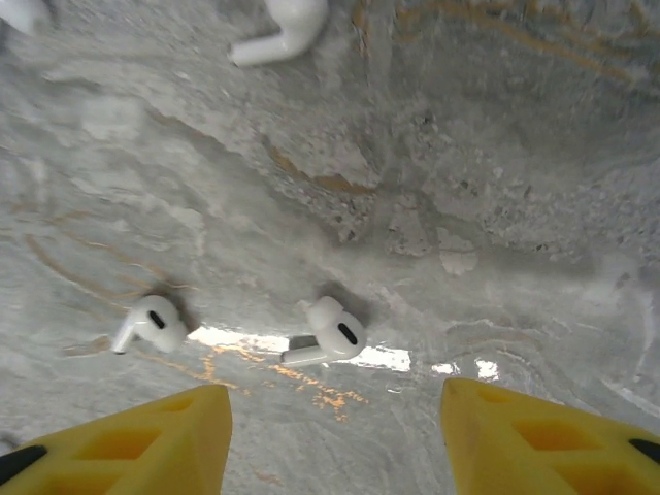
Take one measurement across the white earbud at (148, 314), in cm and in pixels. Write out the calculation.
Real size ≈ 1.6 cm
Endpoints: (148, 296), (149, 341)
Size in the image = √((149 − 148)² + (341 − 296)²) = 45 px
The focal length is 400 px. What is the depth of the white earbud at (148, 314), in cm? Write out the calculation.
Depth = focal length × real size / size in the image = 400 × 1.6 / 45 = 14.2 cm
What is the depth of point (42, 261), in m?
0.16
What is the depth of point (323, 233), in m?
0.14
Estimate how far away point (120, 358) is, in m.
0.16
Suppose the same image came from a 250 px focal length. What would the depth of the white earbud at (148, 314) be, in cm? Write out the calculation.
Depth = focal length × real size / size in the image = 250 × 1.6 / 45 = 8.9 cm
